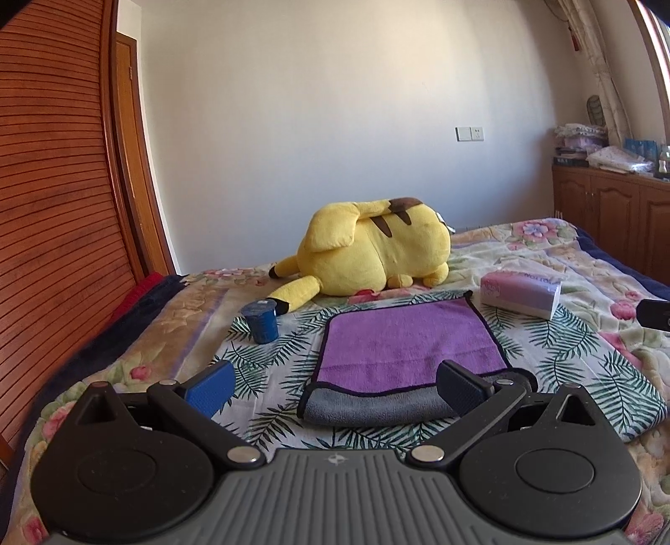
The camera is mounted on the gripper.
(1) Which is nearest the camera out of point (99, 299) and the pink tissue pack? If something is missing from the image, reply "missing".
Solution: the pink tissue pack
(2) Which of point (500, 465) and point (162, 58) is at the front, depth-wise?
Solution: point (500, 465)
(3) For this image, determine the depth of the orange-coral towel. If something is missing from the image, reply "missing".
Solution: missing
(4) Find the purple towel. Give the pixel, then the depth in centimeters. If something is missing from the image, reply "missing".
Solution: (401, 340), 50.7 cm
